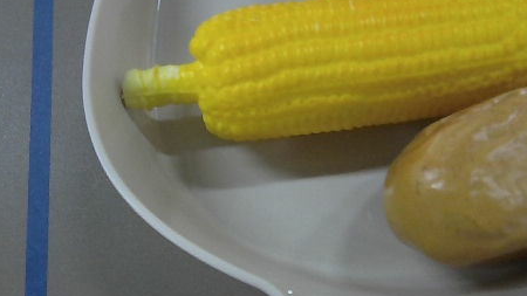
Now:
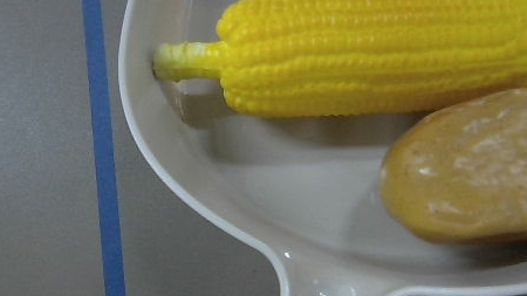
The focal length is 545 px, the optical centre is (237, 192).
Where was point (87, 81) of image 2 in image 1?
[29, 100]
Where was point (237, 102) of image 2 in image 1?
moved
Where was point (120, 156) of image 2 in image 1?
[56, 184]
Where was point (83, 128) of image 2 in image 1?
[20, 150]
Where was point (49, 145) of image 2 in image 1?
out of view
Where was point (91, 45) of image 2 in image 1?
[38, 61]
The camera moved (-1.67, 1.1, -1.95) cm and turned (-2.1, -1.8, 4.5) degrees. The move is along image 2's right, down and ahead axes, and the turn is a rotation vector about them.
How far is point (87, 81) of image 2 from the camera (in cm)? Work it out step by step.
Match in image 1: (29, 100)
Lens distortion: small
Without the rotation = (29, 100) rotated by (2.1, 1.8, -4.5) degrees = (40, 96)
Shift in x = 40 − 87 = -47 px
Pixels from centre = 40 − 237 = -197 px
Depth = (focal length × move right − pixels from centre × move ahead) / shift = (545 × (-1.67) − (-197) × (-1.95)) / (-47) = (-910.15 − 384.15) / (-47) = -1294.3 / (-47) = 27.5 cm
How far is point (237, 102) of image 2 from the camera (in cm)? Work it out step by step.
Match in image 1: it moved, so can't triangulate
Estimated depth ≈ 22.2 cm
